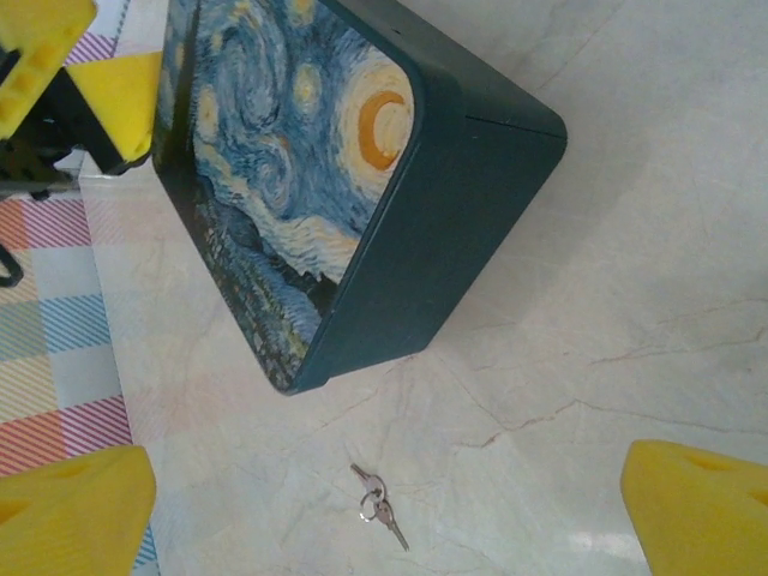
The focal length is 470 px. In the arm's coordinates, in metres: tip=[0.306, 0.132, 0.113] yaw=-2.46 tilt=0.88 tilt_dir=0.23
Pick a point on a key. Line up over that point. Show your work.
Key: at (382, 507)
Going straight down, the gripper lands at: (605, 365)
Gap right in the image ≈ -0.119 m
Gap up in the image ≈ -0.107 m
Image right, in the arm's axes = (cos(yaw), sin(yaw)) = (cos(-2.46), sin(-2.46)) = (-0.777, -0.630)
Image up, in the arm's axes = (-sin(yaw), cos(yaw)) = (0.630, -0.777)
Move = gap right × image right + gap up × image up = -0.119 × (-0.777, -0.630) + (-0.107) × (0.630, -0.777) = (0.025, 0.158) m
Target = tip + move = (0.306, 0.132) + (0.025, 0.158) = (0.331, 0.290) m
Length of the move = √(0.025² + 0.158²) = 0.160 m
Lined up to begin with (within 0.02 m)? 0.160 ≥ 0.02, so no
